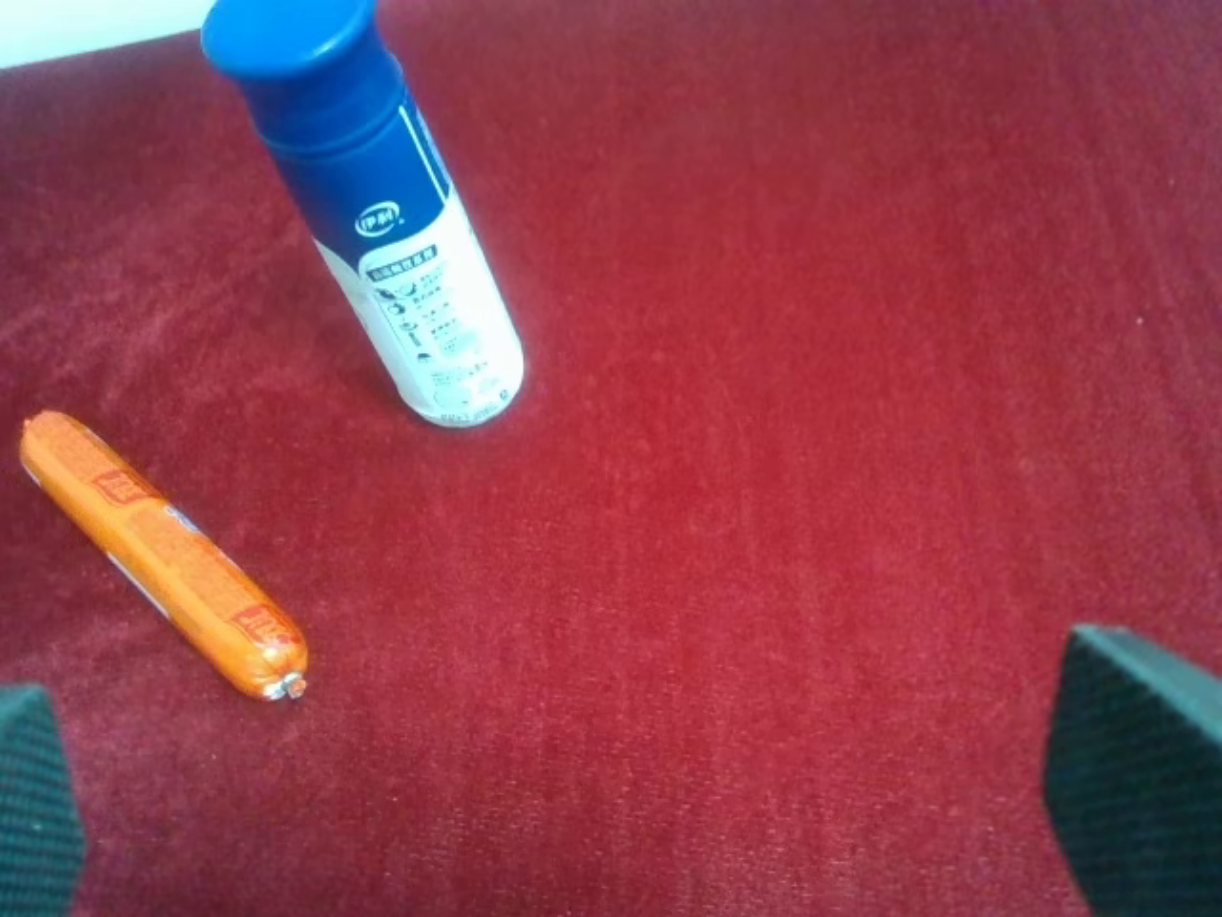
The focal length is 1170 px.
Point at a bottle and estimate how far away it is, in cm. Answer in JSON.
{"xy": [337, 119], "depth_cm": 33.2}
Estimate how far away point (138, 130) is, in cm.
59.4
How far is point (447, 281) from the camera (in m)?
0.397
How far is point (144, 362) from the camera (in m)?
0.510
